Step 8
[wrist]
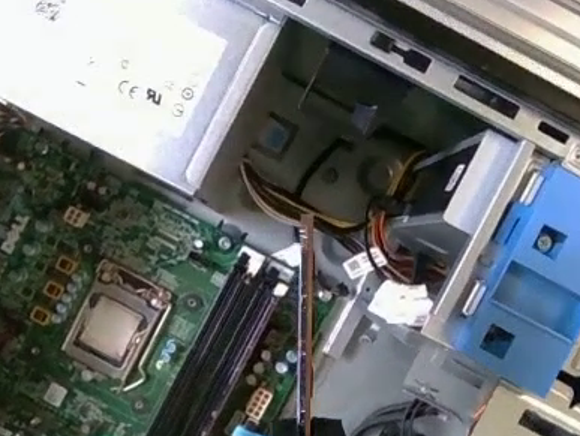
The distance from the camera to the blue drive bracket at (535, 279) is 23.8 centimeters.
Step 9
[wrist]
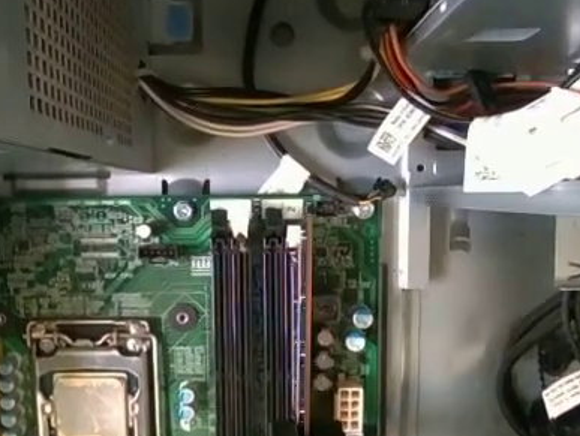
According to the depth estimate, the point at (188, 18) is 24.3 centimeters from the camera.
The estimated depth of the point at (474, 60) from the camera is 21.5 centimeters.
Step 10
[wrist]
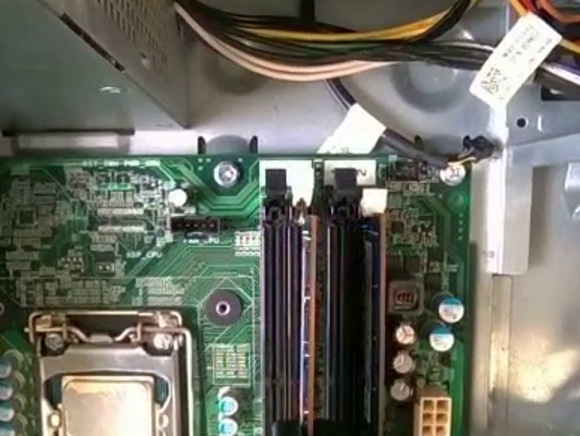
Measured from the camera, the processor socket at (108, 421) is 18.8 centimeters away.
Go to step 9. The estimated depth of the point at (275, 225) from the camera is 22.1 centimeters.
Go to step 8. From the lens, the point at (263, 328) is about 35.7 centimeters away.
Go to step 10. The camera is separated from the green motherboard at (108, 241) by 19.0 centimeters.
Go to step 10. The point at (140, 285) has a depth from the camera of 19.1 centimeters.
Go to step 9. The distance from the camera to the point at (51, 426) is 23.2 centimeters.
